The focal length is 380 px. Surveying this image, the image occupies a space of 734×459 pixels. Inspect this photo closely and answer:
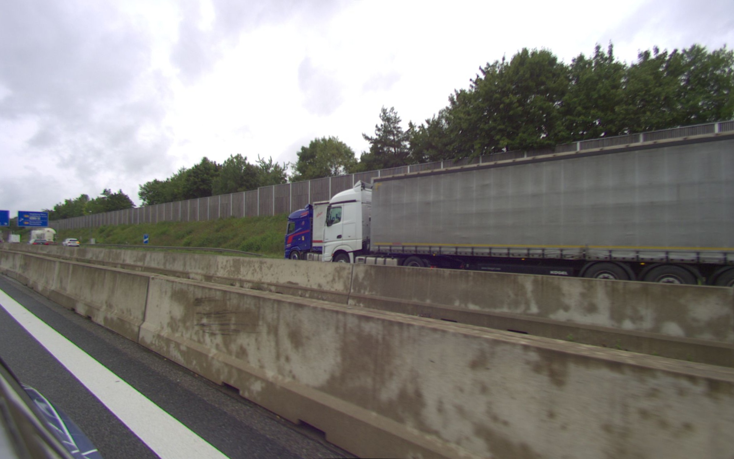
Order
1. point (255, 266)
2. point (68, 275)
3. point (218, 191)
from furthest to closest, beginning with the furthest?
point (218, 191) → point (255, 266) → point (68, 275)

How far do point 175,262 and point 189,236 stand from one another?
48.2 m

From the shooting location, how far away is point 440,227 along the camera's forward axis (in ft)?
42.8

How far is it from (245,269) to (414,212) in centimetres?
735

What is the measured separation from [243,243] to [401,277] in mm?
41632

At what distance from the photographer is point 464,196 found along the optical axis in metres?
12.5

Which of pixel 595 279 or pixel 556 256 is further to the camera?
pixel 556 256

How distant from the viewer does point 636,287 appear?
493 centimetres

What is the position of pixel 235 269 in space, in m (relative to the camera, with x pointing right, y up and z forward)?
(-3.73, -1.20, 11.33)

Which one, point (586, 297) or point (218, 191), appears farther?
point (218, 191)

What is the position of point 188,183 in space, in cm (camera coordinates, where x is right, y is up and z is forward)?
(-3361, 842, 7431)

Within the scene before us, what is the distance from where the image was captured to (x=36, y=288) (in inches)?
403

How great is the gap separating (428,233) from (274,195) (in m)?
45.5

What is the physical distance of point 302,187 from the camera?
51740 mm

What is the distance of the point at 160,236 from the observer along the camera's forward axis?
66.6 meters

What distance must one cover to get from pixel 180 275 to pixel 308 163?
141 ft

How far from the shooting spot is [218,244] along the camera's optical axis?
52.4 meters

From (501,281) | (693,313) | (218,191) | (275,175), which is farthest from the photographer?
(218,191)

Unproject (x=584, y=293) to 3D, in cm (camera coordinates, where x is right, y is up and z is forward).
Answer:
(311, -88, 531)

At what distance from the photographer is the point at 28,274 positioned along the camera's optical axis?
1148 centimetres

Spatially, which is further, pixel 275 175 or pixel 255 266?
pixel 275 175

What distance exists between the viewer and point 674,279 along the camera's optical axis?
469cm

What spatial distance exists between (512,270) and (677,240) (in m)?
5.84
